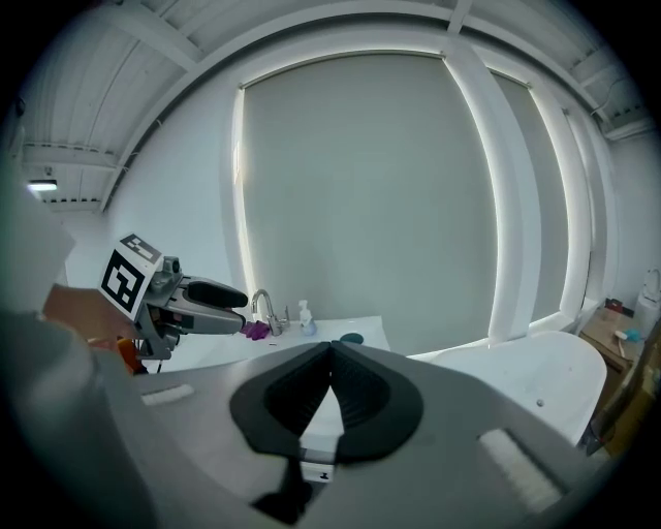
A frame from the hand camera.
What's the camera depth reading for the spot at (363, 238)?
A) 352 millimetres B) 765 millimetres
B

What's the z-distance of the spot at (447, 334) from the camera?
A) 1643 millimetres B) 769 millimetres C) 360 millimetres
B

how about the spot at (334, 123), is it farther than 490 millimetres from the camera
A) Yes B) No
A

